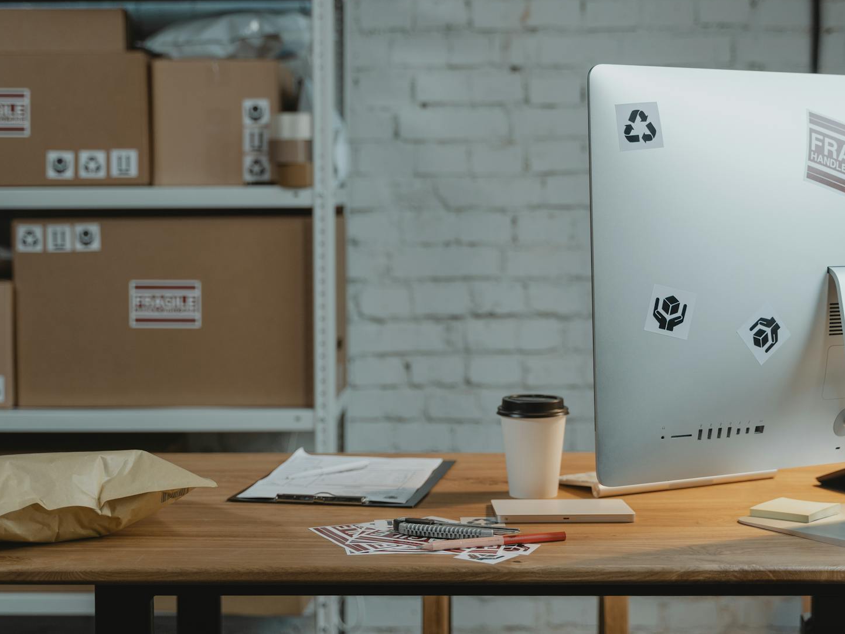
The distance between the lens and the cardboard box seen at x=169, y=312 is 210.0 centimeters.
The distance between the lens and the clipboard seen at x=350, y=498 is 132.7 centimeters.
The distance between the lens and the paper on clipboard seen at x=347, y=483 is 140.2 centimeters.
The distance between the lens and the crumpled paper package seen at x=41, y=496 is 114.4 centimeters.
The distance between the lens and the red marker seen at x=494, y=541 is 118.0 centimeters.
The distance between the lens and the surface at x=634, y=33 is 242.7 centimeters.
